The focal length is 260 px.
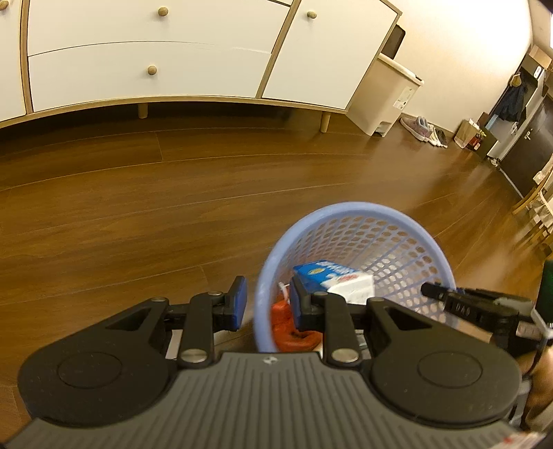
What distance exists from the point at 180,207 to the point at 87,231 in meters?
0.19

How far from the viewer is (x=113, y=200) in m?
0.42

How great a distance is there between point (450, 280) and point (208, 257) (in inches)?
14.85

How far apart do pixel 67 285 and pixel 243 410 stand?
0.40 metres

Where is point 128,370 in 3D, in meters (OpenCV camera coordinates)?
(-0.037, 0.035, 0.052)

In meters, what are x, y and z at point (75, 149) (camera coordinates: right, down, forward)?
(-0.464, -0.195, 0.452)

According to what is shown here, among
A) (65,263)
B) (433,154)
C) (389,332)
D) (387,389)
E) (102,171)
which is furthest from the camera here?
(433,154)

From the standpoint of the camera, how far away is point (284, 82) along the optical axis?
63.0 cm

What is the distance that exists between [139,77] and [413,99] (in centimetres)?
179.8

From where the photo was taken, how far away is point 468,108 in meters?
2.11

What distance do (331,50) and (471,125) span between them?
2.96m

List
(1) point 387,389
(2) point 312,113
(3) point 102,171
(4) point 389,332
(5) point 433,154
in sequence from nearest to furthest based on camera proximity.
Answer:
(1) point 387,389 < (4) point 389,332 < (3) point 102,171 < (2) point 312,113 < (5) point 433,154

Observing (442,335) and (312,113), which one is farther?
(312,113)

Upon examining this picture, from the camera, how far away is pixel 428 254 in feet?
0.96

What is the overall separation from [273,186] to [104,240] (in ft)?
1.31

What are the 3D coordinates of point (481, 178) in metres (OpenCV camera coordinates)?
(2.187, -0.576, 2.043)

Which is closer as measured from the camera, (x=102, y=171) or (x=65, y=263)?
(x=65, y=263)

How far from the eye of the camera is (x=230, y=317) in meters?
0.10

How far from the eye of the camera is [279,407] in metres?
0.05

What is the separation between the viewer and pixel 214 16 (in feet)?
1.25

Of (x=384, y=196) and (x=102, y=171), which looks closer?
(x=102, y=171)

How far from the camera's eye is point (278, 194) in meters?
0.61

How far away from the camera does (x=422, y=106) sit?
1639mm
